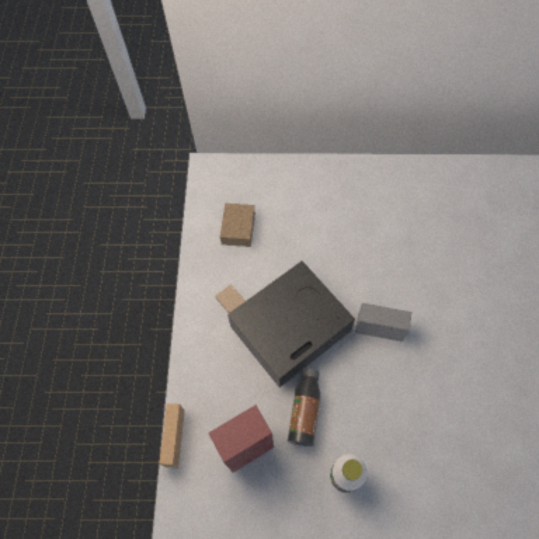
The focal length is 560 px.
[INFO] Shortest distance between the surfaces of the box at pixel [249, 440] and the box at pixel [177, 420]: 6.7cm
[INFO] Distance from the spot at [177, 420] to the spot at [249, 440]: 17.0cm
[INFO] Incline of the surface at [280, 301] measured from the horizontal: 0°
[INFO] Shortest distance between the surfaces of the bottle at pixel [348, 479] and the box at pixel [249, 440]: 10.3cm
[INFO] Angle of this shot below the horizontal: 65°
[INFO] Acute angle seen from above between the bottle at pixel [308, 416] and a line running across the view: 80°
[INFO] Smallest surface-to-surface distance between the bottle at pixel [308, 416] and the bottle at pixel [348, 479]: 4.4cm
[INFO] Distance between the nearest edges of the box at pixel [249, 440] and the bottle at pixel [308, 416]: 2.3cm
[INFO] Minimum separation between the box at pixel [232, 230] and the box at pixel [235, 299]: 9.0cm
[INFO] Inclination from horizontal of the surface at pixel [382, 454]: 0°
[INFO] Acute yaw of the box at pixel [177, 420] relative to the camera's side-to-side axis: 87°
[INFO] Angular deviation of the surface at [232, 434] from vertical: 90°
